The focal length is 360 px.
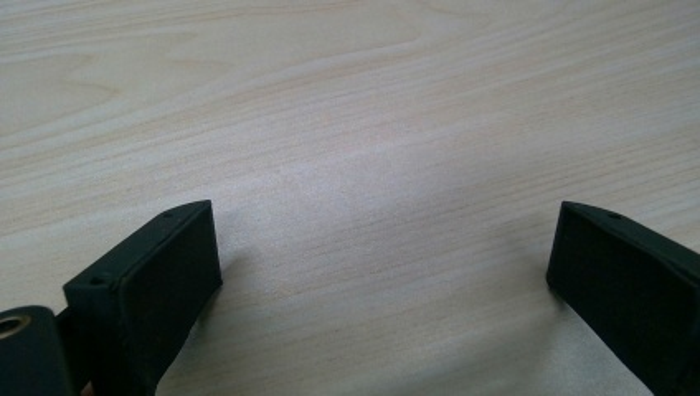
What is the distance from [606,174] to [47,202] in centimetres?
17.1

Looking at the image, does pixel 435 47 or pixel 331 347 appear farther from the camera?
pixel 435 47

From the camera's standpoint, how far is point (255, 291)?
9.5 centimetres

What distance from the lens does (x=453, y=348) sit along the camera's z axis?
89mm

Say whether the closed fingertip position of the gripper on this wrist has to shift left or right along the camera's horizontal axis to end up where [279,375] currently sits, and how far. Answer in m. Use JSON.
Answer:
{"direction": "left", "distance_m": 0.027}

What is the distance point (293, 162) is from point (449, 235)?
5.2 centimetres

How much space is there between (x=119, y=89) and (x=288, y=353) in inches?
4.24

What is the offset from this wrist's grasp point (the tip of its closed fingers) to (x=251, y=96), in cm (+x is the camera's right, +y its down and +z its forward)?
(-4.4, -4.3, 1.0)

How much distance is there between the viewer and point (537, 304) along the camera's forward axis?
3.70 inches

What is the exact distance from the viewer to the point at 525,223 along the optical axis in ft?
0.34

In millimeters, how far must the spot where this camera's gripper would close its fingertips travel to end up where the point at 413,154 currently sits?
24

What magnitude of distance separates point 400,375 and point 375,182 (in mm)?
53

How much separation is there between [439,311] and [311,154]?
0.06 metres

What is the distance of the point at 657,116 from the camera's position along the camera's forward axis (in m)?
0.12

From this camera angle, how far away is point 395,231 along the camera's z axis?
103mm

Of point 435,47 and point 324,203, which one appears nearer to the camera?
point 324,203

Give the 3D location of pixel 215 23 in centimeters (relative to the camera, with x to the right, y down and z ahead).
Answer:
(-5.3, -6.9, 14.0)

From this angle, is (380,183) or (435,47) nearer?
(380,183)

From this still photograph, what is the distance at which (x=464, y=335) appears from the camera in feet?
0.30

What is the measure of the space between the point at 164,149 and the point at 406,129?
7.9cm

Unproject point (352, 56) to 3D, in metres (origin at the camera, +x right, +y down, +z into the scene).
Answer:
(0.001, -0.052, 0.132)

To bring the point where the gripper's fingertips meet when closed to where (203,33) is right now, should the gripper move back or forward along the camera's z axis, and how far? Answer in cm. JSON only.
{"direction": "forward", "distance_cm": 2.4}

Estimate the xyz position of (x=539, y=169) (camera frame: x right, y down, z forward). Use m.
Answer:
(0.059, -0.009, 0.112)

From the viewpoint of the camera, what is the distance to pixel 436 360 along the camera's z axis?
88 mm

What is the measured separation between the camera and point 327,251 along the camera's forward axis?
0.328 ft
